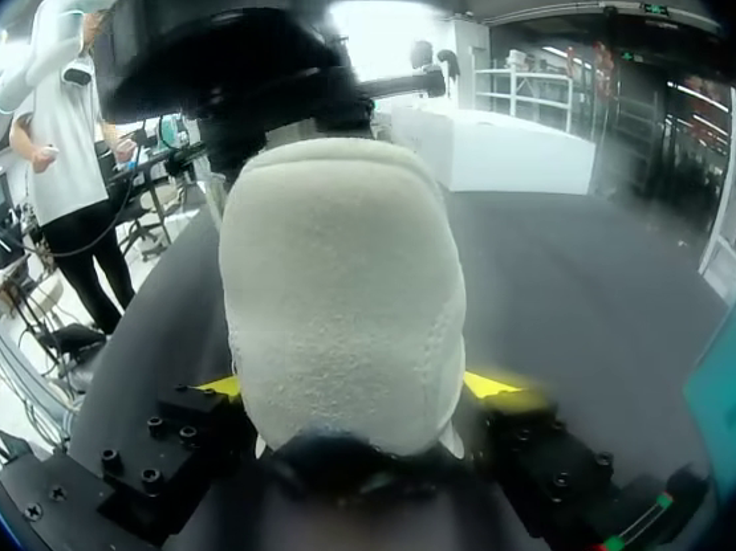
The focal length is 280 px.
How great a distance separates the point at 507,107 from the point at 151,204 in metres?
4.767

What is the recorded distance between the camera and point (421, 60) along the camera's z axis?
3.348m

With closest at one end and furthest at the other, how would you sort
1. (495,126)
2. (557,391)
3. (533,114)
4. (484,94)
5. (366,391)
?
1. (366,391)
2. (557,391)
3. (495,126)
4. (533,114)
5. (484,94)

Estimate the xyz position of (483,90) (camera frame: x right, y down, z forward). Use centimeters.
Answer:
(204.5, -321.2, 381.0)

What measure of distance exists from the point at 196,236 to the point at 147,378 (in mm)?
208

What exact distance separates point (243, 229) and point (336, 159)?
2.8 cm

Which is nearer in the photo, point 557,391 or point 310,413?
point 310,413

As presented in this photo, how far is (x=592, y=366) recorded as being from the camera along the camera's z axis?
0.416 ft

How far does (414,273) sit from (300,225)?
0.094 ft

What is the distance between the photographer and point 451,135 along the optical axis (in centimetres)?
31.9

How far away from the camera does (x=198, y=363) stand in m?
0.147

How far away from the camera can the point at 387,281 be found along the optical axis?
64mm

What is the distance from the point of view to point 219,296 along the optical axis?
20.1cm

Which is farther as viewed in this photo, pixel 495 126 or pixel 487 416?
pixel 495 126

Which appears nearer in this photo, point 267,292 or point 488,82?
point 267,292

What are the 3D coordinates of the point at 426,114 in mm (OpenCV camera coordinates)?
(96, -260, 393)

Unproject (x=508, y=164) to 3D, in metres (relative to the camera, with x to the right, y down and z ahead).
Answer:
(0.200, -0.155, 0.338)

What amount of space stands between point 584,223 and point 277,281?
0.387 m

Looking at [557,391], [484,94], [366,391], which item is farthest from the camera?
[484,94]

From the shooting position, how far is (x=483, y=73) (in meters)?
3.595

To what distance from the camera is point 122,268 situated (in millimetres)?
953

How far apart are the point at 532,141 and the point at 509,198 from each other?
3.75 inches

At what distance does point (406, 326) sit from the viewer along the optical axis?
0.066 m
